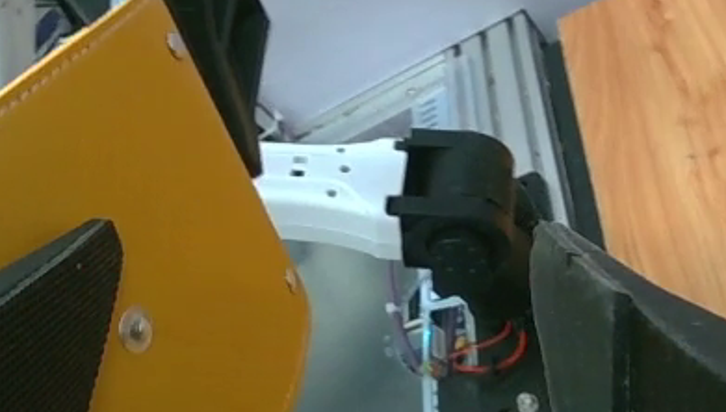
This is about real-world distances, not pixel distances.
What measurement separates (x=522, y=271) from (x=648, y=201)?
0.378 feet

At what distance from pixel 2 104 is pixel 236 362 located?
0.080 meters

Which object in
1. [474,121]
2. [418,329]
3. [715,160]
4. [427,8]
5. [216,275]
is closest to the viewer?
[216,275]

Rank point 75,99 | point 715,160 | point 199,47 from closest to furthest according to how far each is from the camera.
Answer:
point 75,99, point 199,47, point 715,160

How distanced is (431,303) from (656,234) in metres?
0.178

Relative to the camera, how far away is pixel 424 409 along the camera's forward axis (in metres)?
0.579

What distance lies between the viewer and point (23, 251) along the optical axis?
0.130 m

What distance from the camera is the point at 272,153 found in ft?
1.656

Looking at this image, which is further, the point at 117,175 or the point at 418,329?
the point at 418,329

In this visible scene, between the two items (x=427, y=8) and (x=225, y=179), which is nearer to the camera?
(x=225, y=179)

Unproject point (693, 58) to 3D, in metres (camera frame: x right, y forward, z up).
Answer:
(0.253, 0.604, 0.114)

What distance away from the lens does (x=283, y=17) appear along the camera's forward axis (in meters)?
0.775

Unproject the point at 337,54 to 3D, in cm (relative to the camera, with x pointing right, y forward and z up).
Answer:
(-2.7, 81.0, 15.6)

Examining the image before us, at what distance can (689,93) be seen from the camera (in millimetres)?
590

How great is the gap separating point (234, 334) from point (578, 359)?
8.8 cm

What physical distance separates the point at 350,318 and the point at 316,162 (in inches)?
8.61

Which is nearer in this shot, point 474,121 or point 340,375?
point 340,375

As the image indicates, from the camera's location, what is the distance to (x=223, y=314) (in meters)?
0.179

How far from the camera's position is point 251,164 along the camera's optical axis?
0.251m

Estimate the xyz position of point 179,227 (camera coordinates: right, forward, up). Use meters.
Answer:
(-0.039, 0.169, -0.004)

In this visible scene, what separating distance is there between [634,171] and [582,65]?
13.5cm

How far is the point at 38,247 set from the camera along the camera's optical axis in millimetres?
132

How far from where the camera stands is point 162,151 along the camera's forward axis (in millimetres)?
165
